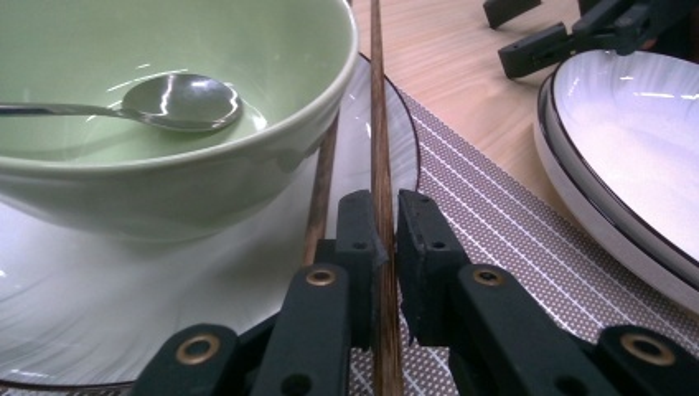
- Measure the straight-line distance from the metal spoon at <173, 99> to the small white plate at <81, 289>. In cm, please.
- 7.8 cm or so.
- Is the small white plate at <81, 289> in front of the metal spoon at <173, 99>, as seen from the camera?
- Yep
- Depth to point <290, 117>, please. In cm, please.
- Approximately 8.2 cm.
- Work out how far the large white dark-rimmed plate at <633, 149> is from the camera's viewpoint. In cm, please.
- I'd say 20.5 cm.
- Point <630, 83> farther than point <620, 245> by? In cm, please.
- I'd say 8.3 cm.
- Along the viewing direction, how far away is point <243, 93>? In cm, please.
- Close to 16.6 cm.
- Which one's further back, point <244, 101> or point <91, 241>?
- It's point <244, 101>.
